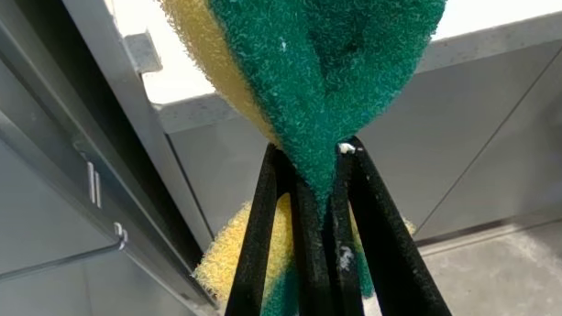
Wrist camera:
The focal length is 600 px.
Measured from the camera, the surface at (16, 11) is 9.9 in away.
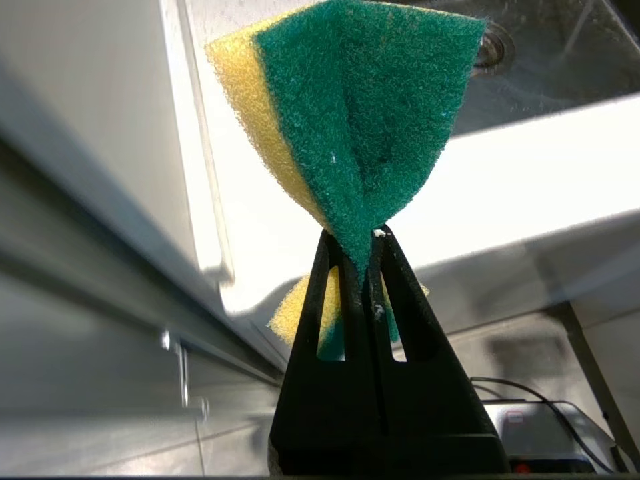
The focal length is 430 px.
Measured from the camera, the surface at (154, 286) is 10.1 in away.
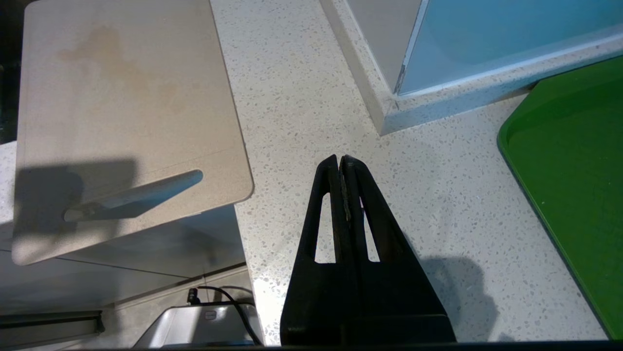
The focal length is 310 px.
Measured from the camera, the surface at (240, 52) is 14.8 in away.
